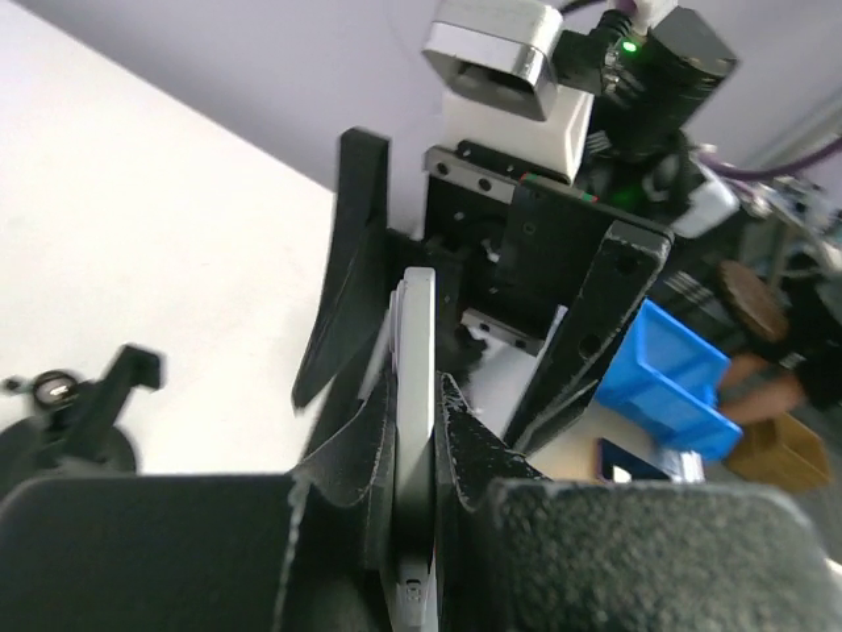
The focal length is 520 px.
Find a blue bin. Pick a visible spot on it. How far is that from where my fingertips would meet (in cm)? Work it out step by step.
Where the fingertips would meet: pixel (418, 384), depth: about 14.9 cm
Blue bin: pixel (662, 378), depth: about 71.2 cm
Ahead = object depth - fingertip depth = 71.2 - 14.9 = 56.3 cm
Right of the fingertips: about 33.1 cm
Down from the fingertips: about 5.8 cm
Straight-line distance = sqrt(ahead^2 + right^2 + down^2) = sqrt(56.3^2 + 33.1^2 + 5.8^2) = 65.6 cm
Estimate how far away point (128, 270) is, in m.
0.53
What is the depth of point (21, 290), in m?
0.46
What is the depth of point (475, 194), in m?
0.22
